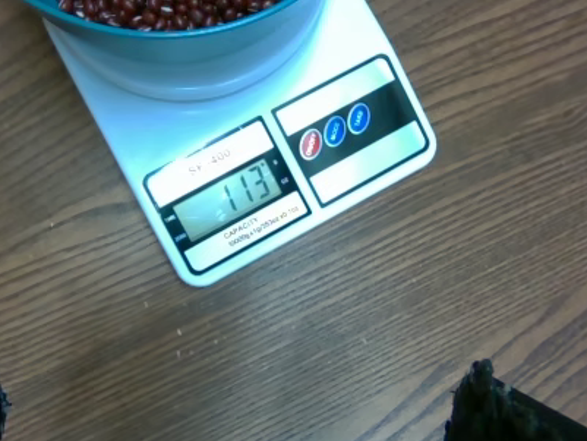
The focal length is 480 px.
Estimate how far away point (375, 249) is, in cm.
25.7
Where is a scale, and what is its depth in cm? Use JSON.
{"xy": [258, 138], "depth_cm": 23.7}
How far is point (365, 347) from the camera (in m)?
0.25
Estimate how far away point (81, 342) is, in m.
0.24
